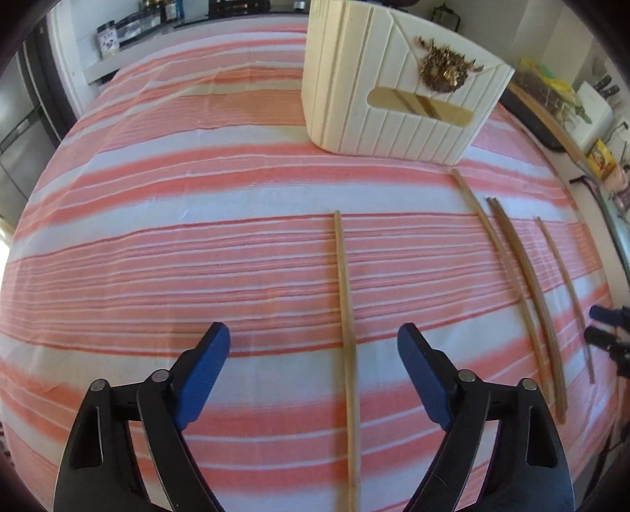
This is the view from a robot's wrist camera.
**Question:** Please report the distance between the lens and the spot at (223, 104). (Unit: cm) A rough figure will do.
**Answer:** Estimated at 20 cm.

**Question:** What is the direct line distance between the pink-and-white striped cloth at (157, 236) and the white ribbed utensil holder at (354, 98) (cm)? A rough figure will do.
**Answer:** About 16 cm, straight-line.

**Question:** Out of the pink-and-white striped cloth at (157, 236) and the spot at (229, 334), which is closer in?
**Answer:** It looks like the spot at (229, 334) is nearer.

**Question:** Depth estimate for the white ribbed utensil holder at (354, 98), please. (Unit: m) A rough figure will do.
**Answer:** 0.14 m, roughly.

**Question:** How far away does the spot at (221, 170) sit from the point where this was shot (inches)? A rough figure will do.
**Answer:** Estimated at 6 in.

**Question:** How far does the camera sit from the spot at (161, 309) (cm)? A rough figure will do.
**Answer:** Estimated at 12 cm.

